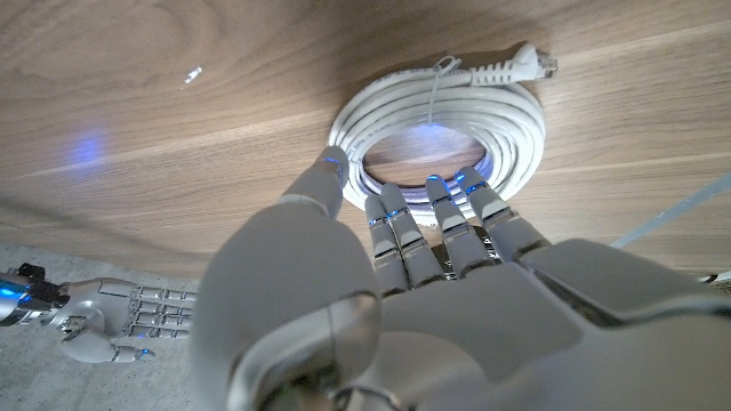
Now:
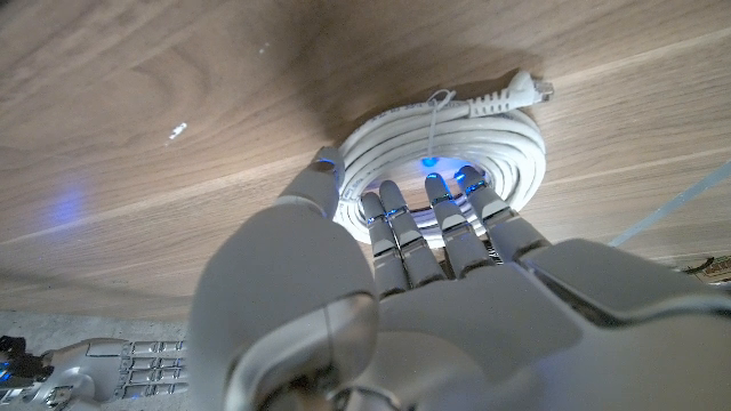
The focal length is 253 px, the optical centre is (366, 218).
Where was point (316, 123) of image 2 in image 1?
[325, 81]
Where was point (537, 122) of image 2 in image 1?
[540, 102]
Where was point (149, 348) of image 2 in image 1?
[155, 294]
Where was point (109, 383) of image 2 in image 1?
[117, 319]
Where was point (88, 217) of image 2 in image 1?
[106, 157]
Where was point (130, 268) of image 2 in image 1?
[142, 216]
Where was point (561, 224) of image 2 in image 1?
[561, 218]
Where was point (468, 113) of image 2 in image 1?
[470, 81]
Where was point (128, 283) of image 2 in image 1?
[139, 232]
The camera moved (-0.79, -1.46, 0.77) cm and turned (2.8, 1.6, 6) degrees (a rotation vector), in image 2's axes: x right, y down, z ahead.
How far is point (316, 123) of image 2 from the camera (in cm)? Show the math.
In image 1: (325, 81)
Lens distortion: small, but non-square pixels can throw off triangulation
Depth ~ 14.9 cm
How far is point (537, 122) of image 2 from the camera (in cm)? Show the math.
In image 1: (540, 102)
Lens distortion: small, but non-square pixels can throw off triangulation
Depth ~ 15.6 cm
